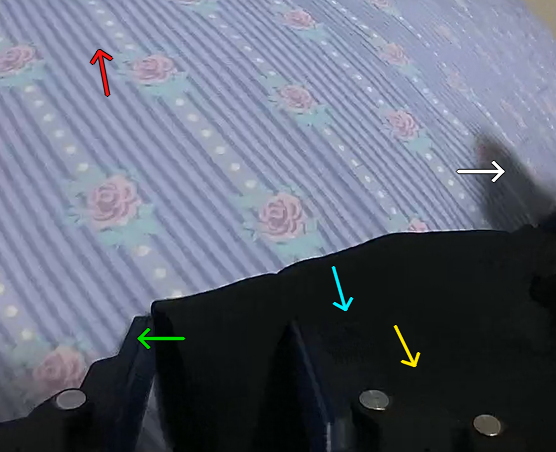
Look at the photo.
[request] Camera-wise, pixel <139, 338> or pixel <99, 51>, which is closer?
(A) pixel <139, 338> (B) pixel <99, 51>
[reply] A
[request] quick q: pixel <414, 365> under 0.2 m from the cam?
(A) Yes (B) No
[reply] A
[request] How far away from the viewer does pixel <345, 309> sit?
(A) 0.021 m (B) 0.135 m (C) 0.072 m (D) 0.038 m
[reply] B
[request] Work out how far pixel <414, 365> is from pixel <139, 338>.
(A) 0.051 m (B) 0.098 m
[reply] B
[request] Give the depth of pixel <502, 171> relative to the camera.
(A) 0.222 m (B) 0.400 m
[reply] A
